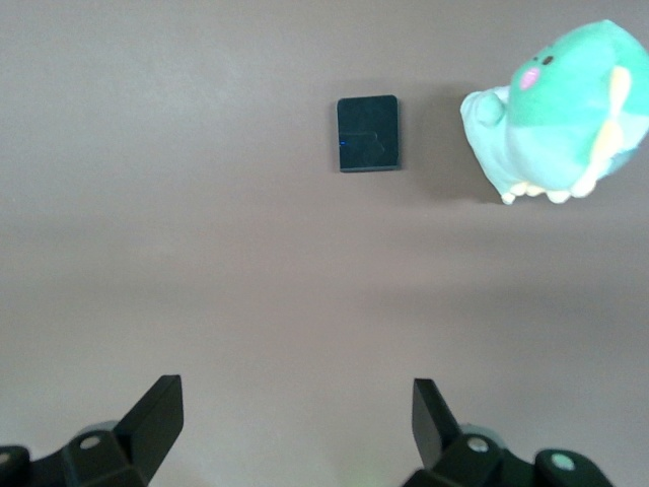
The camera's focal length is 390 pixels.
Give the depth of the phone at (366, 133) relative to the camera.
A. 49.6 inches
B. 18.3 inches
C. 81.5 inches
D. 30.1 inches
B
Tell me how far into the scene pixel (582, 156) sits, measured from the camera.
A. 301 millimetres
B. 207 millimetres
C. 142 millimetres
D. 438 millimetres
A
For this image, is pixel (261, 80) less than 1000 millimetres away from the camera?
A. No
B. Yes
B
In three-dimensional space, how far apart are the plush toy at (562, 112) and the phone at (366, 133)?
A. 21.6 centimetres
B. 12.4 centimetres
A
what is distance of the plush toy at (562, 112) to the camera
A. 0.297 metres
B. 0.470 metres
A
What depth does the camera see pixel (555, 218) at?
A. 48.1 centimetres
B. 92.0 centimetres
A
